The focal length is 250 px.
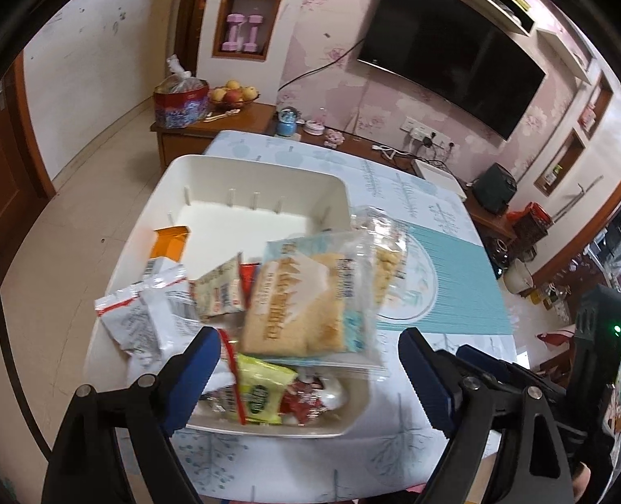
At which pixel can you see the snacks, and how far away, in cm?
(267, 308), 22.1 cm

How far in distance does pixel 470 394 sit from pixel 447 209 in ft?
1.933

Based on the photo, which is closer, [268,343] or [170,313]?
[170,313]

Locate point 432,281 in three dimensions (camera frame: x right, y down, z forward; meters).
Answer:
(0.209, 0.049, 0.389)

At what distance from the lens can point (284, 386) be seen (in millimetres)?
181

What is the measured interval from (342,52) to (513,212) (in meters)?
1.626

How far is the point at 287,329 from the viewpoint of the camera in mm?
206

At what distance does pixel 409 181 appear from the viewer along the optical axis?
0.575 m

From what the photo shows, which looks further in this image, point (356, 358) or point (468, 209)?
point (468, 209)

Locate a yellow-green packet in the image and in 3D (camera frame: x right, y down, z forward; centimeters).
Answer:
(259, 389), at (-4.1, 11.1, 17.7)

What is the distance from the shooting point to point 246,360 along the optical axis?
18.5 cm

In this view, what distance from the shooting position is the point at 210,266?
30.3 centimetres

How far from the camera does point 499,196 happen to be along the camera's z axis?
48.76 inches

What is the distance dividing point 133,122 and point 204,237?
7.344ft

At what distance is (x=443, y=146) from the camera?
131.4 cm

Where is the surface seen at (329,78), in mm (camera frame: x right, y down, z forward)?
(101, -920, 1087)

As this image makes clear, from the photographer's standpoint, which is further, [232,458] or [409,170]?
[409,170]

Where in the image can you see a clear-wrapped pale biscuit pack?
(296,308)

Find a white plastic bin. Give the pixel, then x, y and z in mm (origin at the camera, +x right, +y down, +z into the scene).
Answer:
[264, 183], at (-66, -98, 344)

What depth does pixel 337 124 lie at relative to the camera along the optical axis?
4.290 ft

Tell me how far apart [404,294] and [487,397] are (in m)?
0.312
